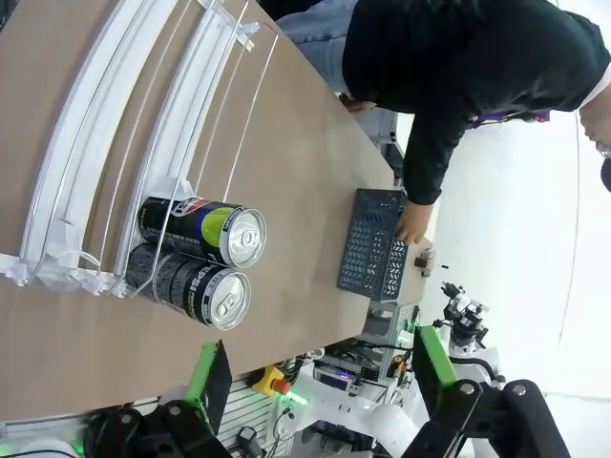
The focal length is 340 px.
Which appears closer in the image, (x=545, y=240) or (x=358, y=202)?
(x=358, y=202)

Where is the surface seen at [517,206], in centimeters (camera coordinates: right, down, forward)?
(267.0, -51.9, 393.1)

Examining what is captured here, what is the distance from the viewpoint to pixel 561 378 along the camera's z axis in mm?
3271

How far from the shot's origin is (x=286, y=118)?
1.906 ft

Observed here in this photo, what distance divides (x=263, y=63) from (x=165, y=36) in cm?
19.9

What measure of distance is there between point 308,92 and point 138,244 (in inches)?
17.69

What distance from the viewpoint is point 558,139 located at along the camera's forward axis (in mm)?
3703

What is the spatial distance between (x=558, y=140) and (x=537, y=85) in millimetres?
4427

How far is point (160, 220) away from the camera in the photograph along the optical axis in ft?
1.073

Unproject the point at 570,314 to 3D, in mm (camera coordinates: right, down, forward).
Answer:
(3195, 842, 3390)

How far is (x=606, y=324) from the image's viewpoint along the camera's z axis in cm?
307.2

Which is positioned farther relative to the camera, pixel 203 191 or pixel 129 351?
pixel 203 191

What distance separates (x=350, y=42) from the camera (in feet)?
2.294

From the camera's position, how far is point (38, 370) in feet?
0.847

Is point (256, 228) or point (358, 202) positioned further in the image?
point (358, 202)

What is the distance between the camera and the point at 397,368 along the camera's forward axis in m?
2.754

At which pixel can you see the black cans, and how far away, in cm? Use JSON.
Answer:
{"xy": [196, 292], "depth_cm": 28.5}

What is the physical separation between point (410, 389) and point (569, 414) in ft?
7.825
